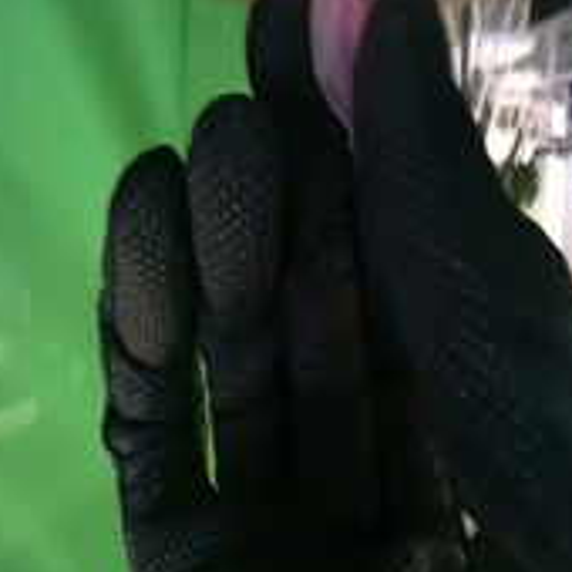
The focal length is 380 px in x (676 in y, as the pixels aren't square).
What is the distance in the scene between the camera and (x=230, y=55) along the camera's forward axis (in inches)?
48.69

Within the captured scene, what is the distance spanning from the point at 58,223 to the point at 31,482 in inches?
14.76

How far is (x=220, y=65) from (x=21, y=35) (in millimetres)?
516

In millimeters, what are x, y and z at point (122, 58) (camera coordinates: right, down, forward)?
(-437, -343, 1036)

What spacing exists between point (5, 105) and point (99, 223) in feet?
0.808

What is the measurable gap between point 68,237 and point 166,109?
0.327m

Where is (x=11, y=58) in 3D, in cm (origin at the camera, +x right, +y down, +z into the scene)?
(-63.5, -29.7, 90.4)

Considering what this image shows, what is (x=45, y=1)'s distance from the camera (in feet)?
3.043

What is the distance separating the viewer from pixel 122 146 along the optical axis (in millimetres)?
1054

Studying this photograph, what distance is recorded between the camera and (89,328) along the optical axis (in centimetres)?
104.7

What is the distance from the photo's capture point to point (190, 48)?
1.149 metres

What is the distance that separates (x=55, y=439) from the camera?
1.009 metres

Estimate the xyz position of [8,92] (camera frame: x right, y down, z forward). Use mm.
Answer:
(-644, -253, 905)

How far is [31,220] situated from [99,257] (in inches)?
6.19

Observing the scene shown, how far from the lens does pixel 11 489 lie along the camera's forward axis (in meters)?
0.956

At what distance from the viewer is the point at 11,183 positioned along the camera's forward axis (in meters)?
0.924

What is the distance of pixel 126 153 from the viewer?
3.475ft

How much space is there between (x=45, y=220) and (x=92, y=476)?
408 millimetres
